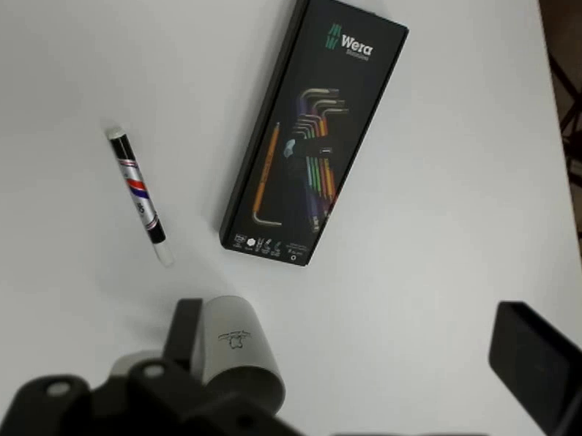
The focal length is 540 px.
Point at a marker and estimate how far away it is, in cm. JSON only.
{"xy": [128, 166], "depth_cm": 49.8}
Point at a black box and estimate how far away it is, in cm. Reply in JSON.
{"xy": [343, 43], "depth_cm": 45.6}
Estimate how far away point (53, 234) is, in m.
0.534
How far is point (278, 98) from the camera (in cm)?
47.1
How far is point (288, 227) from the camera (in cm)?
53.4
